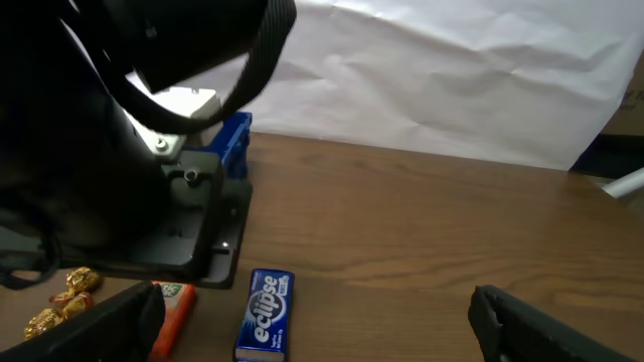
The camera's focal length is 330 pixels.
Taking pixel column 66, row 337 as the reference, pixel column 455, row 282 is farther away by 28.5 cm.
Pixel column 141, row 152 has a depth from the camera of 14.3 cm.
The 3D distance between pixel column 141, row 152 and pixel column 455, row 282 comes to 32.4 cm.
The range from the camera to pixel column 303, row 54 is 54.7 cm.
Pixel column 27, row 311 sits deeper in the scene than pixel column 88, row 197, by 13.7 cm.
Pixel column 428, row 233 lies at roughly 41.6 cm from the camera.
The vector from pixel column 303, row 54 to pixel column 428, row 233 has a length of 34.8 cm.
